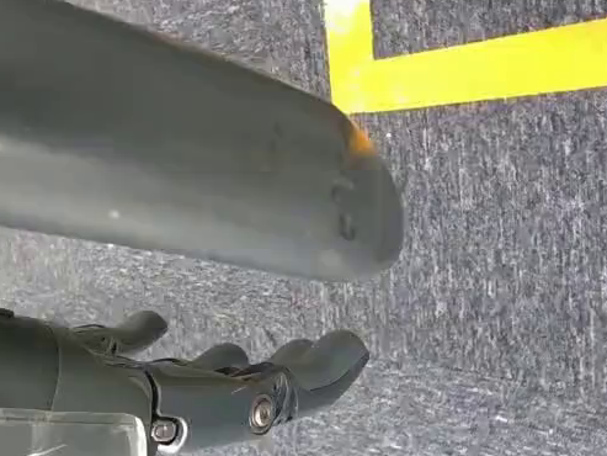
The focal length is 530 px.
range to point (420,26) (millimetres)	607
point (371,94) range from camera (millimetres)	653
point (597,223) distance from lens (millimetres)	556
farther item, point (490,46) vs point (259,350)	point (259,350)
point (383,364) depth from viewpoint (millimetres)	722
